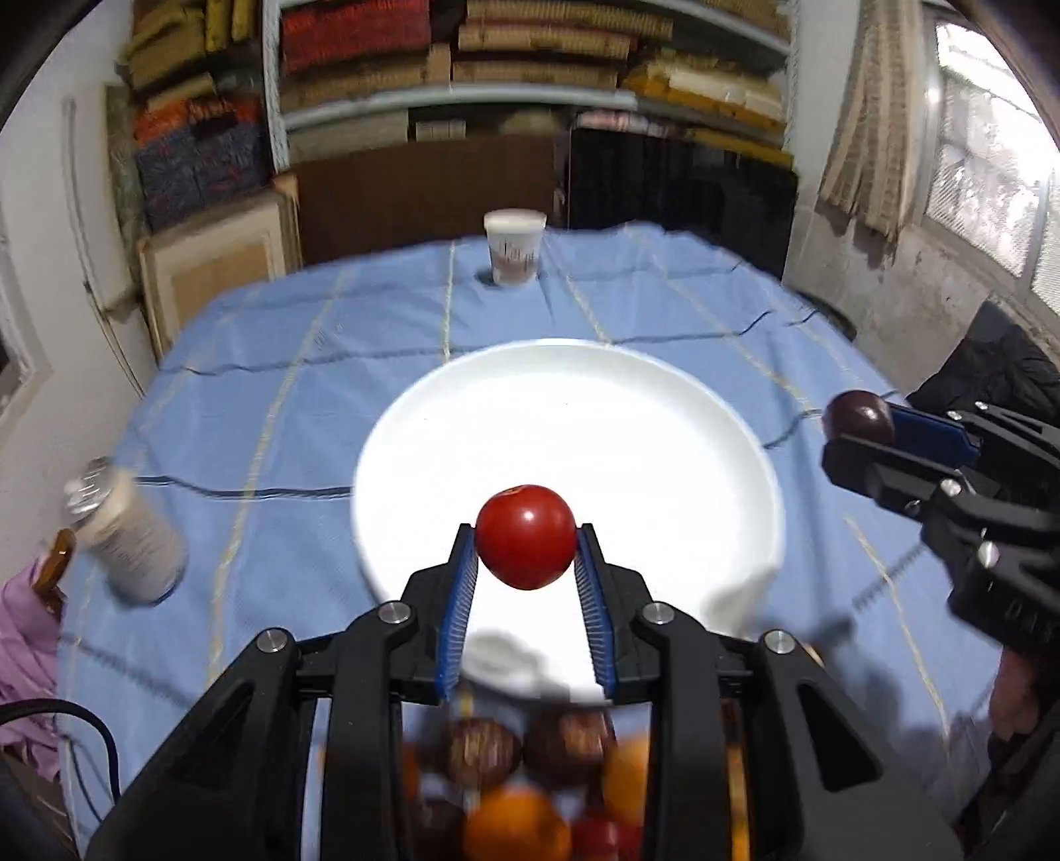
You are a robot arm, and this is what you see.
Is the horizontal gap from the round white ceramic plate at pixel column 695, row 424 to the right edge bigger than half the image width?
a: yes b: no
b: no
Suppose a robot must pull the round white ceramic plate at pixel column 695, row 424, not push it, so it lines up with the image centre. Which side of the round white ceramic plate at pixel column 695, row 424 should the gripper hold, left or right?
a: right b: left
b: left
In 'the smooth round red tomato at pixel column 524, row 543 is ___ the camera than the white paper cup at pixel column 516, row 246', which phrase, closer to or farther from, would make the sentence right?
a: closer to b: farther from
a: closer to
